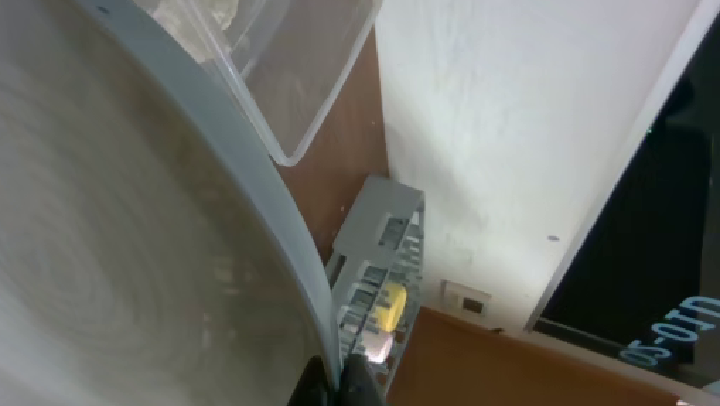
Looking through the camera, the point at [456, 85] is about 68.3 centimetres away.
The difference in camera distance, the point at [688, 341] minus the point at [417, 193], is 21.6 centimetres.
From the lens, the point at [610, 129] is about 63.8 centimetres away.
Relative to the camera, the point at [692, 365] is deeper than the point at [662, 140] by 43.8 centimetres.
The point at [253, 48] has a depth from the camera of 37.2 centimetres.
